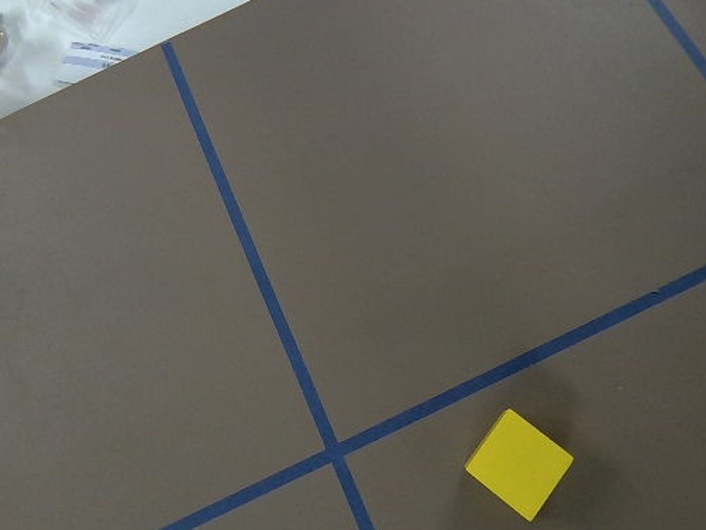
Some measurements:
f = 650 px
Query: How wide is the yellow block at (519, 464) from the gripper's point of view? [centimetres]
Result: 5.2 cm.
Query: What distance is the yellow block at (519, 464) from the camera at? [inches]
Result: 16.8 in.
